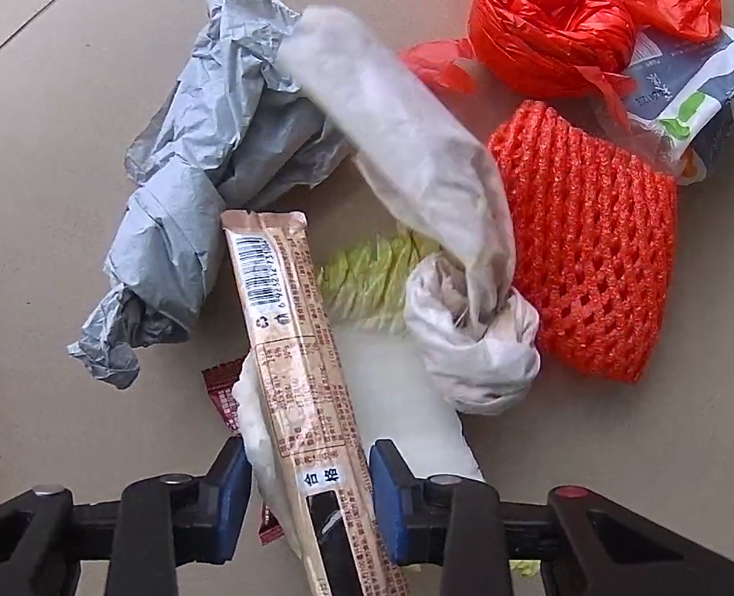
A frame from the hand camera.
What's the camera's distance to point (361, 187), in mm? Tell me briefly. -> The distance from the camera to point (361, 187) is 209mm.
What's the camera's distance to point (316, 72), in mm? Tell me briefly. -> The distance from the camera to point (316, 72) is 150mm.
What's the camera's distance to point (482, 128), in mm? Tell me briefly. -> The distance from the camera to point (482, 128) is 219mm.
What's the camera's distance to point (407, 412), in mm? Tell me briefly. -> The distance from the camera to point (407, 412) is 157mm.
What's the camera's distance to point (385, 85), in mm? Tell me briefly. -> The distance from the camera to point (385, 85) is 148mm.
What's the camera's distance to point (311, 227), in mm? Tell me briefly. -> The distance from the camera to point (311, 227) is 205mm.
